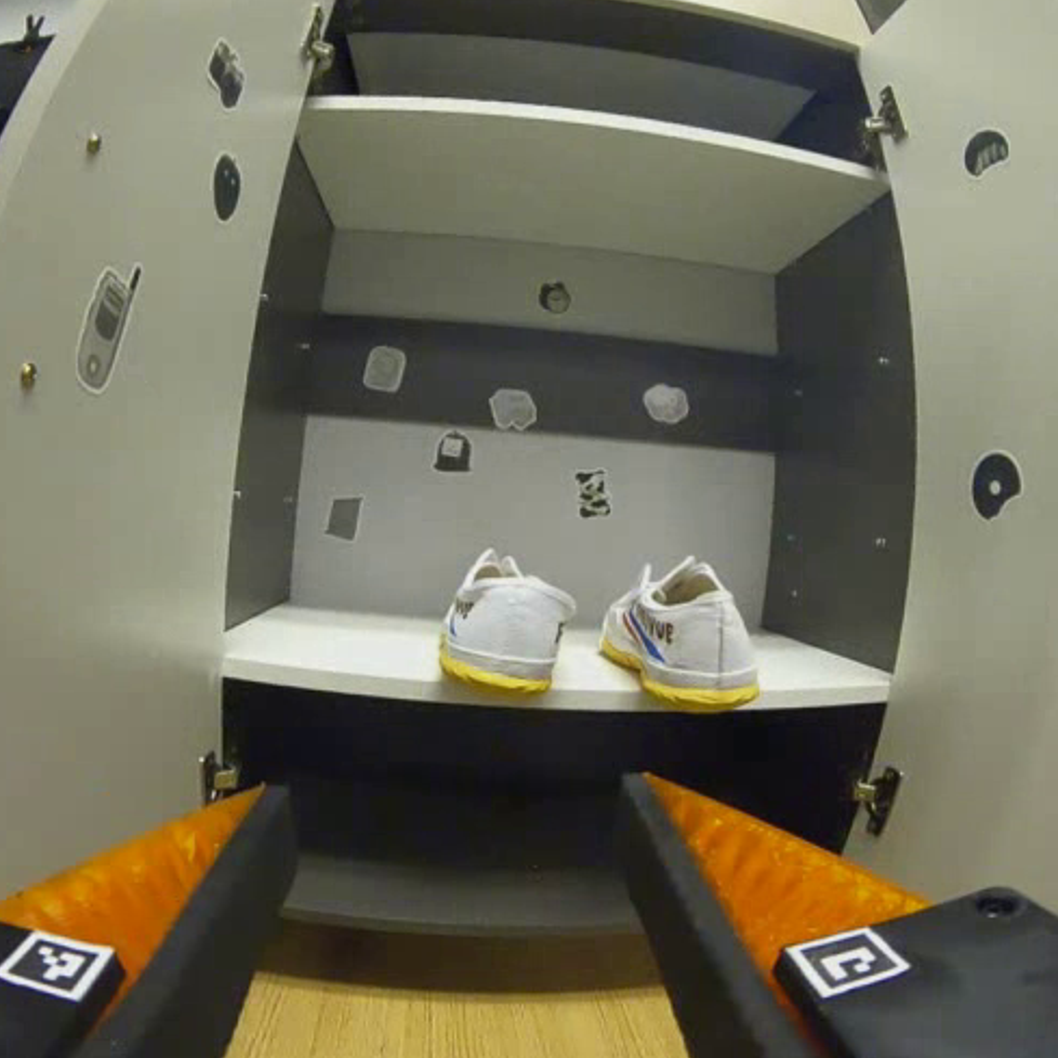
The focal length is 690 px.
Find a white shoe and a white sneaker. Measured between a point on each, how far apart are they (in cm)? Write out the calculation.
White shoe: at (509, 611), depth: about 38.6 cm
White sneaker: at (673, 626), depth: about 37.8 cm
Offset in the image plane: about 9.6 cm
Depth offset = 38.6 - 37.8 = 0.8 cm
Straight-line distance = sqrt(offset in the image plane^2 + depth offset^2) = sqrt(9.6^2 + 0.8^2) = 9.6 cm
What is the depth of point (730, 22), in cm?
45.6
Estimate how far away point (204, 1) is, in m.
0.256
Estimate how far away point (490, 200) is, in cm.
60.2
